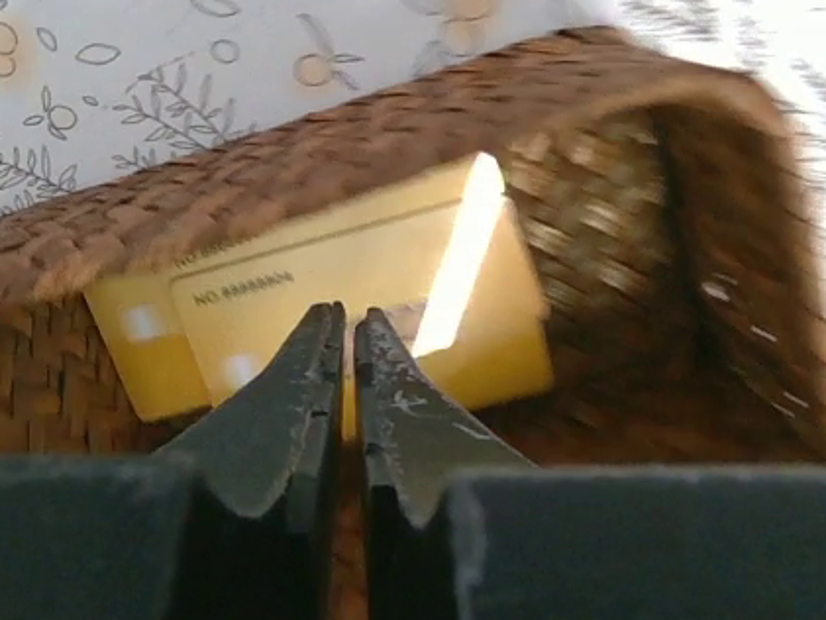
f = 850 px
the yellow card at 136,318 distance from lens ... 20.8 centimeters
